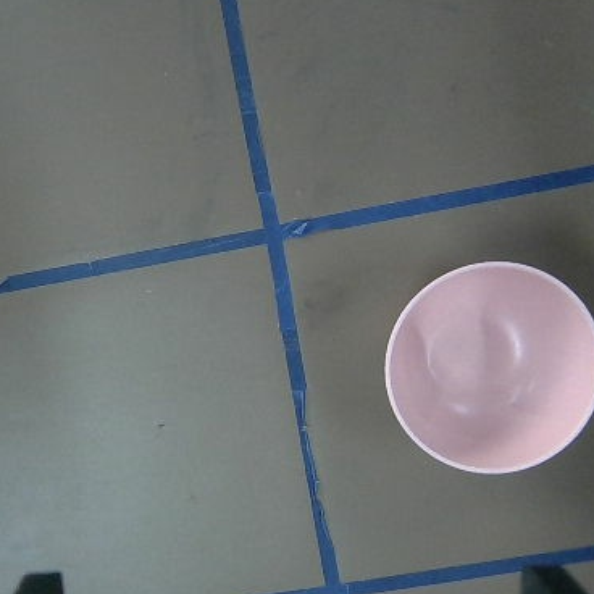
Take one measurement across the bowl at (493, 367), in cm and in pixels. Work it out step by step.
True size ≈ 11.7 cm
Opposite edges: (494, 262), (494, 473)
Size in the image = 473 - 262 = 211 px
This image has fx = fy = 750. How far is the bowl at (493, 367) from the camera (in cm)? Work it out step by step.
Distance from the camera = focal length * true size / size in the image = 750 * 11.7 / 211 = 41.6 cm
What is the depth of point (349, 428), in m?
0.471
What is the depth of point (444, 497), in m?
0.473
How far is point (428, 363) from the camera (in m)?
0.460
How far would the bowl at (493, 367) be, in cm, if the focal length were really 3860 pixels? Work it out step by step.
Distance from the camera = focal length * true size / size in the image = 3860 * 11.7 / 211 = 214.0 cm
